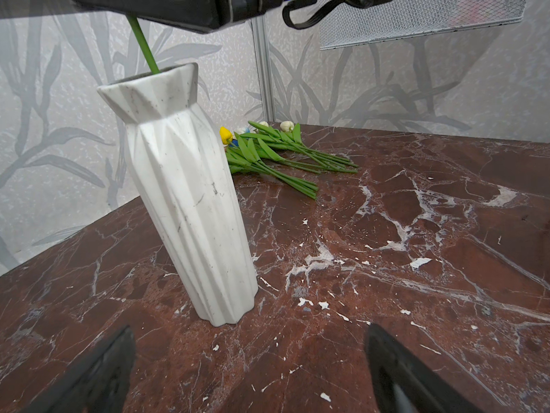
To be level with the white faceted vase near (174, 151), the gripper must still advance 4 inches.
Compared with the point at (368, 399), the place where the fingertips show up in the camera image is higher.
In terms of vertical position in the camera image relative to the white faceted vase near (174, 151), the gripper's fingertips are further down.
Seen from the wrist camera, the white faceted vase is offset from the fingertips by 2 inches to the left.
